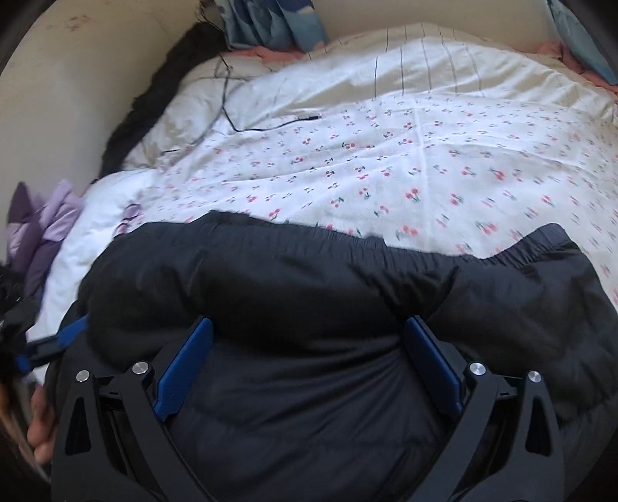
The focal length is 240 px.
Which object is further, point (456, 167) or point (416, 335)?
point (456, 167)

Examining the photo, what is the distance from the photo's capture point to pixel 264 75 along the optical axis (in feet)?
1.877

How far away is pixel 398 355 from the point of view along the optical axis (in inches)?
4.29

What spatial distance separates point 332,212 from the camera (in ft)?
0.761

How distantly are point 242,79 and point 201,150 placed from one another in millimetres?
309

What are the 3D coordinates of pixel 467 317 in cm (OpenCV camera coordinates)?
(8.1, 3.2, 9.8)

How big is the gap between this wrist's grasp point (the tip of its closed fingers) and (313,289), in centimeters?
2.5

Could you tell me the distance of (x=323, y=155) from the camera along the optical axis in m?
0.315

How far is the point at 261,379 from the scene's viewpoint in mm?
104

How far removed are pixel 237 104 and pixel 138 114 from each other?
0.382 meters

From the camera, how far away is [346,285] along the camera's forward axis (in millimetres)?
114

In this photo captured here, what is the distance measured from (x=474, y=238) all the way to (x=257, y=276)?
179 millimetres

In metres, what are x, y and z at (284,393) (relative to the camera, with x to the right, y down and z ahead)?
(-0.011, 0.066, 0.100)

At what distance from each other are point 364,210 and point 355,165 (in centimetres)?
8.4

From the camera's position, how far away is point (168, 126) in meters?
0.567

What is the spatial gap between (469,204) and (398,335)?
160 mm

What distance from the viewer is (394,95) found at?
13.99 inches

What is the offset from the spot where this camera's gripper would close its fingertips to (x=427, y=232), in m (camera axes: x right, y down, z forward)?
(0.101, -0.056, 0.055)

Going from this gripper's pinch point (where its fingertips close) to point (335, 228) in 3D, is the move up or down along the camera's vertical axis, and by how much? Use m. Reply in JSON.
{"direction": "up", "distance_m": 0.062}

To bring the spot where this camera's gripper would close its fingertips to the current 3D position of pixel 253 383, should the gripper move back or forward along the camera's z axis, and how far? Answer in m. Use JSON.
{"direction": "back", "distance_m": 0.027}

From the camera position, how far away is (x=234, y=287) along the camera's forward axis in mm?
118

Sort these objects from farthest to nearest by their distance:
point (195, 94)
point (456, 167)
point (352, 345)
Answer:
point (195, 94), point (456, 167), point (352, 345)

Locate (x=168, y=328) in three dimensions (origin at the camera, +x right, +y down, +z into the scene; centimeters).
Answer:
(-8.6, 4.5, 12.4)

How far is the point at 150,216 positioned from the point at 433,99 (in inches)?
22.94

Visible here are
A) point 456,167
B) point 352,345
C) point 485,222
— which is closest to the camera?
point 352,345

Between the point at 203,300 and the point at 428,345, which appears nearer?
the point at 428,345

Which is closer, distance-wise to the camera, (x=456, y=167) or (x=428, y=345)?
(x=428, y=345)
